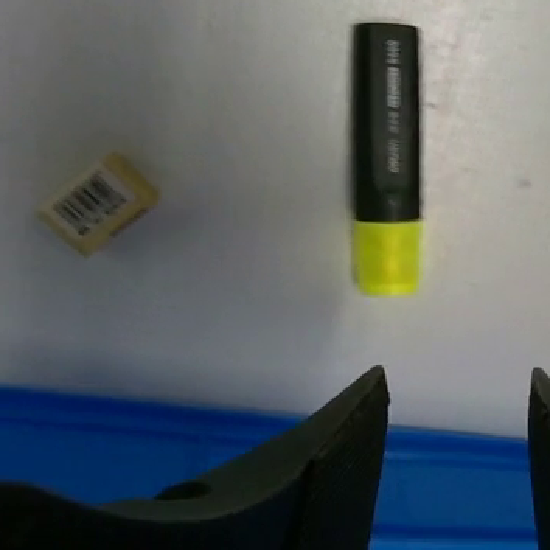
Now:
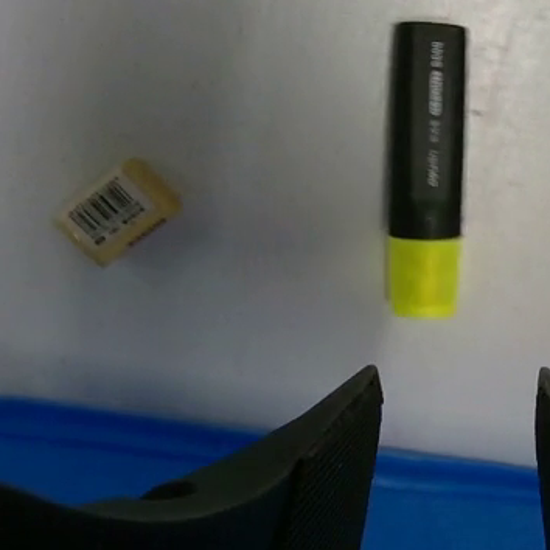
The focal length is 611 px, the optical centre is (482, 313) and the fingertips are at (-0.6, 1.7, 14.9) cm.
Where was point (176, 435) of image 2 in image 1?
[161, 416]
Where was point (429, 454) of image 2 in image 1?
[400, 426]
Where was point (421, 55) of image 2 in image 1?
[378, 53]
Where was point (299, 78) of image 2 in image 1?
[266, 75]
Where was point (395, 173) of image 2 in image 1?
[359, 161]
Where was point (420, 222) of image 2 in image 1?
[383, 207]
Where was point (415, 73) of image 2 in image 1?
[374, 69]
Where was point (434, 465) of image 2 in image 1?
[404, 436]
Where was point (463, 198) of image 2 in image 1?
[421, 183]
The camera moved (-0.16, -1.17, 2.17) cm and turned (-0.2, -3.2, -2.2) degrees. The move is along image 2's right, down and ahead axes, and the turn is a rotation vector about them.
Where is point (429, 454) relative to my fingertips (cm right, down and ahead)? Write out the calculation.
In image 1: (400, 426)
Lens distortion: small
With the camera's turn undone = (400, 426) rotated by (0.2, 3.2, 2.2) degrees = (430, 421)
Disparity in y = 421 - 454 = -33 px
Pixels from centre = 421 - 313 = 108 px
Depth = (focal length * move down - pixels from centre * move ahead) / disparity = (611 * (-1.17) - 108 * 2.17) / (-33) = (-714.87 - 234.36) / (-33) = -949.23 / (-33) = 28.8 cm
Right of the camera = (x - centre x) * depth / focal length = (429 - 482) * 28.8 / 611 = -2.5 cm
Down from the camera = (y - centre y) * depth / focal length = (454 - 313) * 28.8 / 611 = 6.6 cm
From the fingertips = (right, down, depth) - fingertips = (-2.5, 6.6, 28.8) - (-0.6, 1.7, 14.9) = (-1.9, 4.9, 13.9) cm
Between the fingers? no
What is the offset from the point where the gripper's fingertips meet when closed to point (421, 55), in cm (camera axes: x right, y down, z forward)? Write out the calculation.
In image 1: (378, 53)
Lens distortion: small
With the camera's turn undone = (378, 53) rotated by (0.2, 3.2, 2.2) degrees = (423, 49)
Disparity in y = 49 - 55 = -6 px, too small to triangulate
Estimated depth ~ 20.1 cm
Right of the camera = (x - centre x) * depth / focal length = (421 - 482) * 20.1 / 611 = -2.0 cm
Down from the camera = (y - centre y) * depth / focal length = (55 - 313) * 20.1 / 611 = -8.5 cm
From the fingertips = (right, down, depth) - fingertips = (-2.0, -8.5, 20.1) - (-0.6, 1.7, 14.9) = (-1.4, -10.2, 5.2) cm
Between the fingers? no
